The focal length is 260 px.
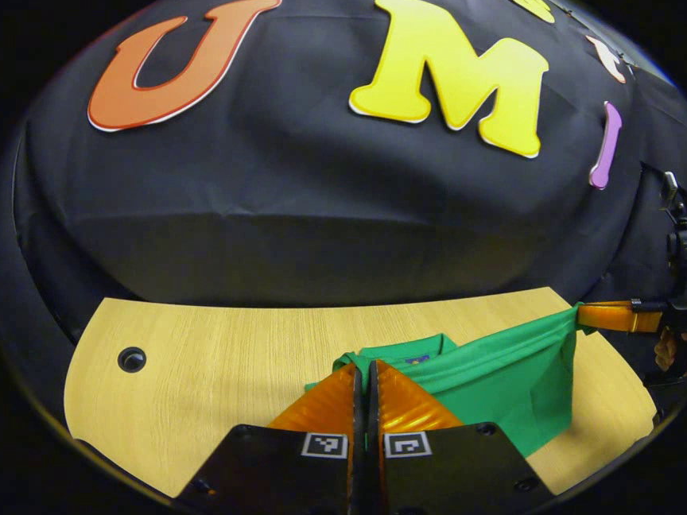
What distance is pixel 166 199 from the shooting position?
0.885 feet

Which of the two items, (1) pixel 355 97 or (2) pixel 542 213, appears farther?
(2) pixel 542 213

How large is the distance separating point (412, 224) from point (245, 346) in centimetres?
31.2

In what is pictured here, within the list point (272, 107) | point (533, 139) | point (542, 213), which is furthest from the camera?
point (542, 213)

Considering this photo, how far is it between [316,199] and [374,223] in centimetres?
9.0

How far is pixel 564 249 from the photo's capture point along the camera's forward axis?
436 millimetres

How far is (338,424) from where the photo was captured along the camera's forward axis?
3.15 inches

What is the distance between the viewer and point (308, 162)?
28.7 centimetres

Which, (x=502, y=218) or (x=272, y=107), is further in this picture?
(x=502, y=218)

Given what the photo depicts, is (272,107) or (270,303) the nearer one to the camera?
(272,107)

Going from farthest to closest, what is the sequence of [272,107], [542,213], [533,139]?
[542,213] > [533,139] > [272,107]

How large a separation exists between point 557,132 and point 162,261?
2.386 ft

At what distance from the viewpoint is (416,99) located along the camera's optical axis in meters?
0.26

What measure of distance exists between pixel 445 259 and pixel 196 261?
39.6 cm

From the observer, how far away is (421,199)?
1.096 feet

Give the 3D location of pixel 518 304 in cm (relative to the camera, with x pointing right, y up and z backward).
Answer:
(38.0, -11.7, -45.0)

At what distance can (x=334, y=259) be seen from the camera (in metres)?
0.37

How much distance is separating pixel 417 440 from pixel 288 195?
1.002 feet

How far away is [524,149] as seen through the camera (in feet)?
1.00

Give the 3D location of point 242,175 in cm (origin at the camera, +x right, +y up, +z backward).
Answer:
(-12.6, 11.4, -28.0)

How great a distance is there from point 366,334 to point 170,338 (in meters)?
0.31

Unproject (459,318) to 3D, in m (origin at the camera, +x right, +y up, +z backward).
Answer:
(0.209, -0.126, -0.413)

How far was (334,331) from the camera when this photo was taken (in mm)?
372
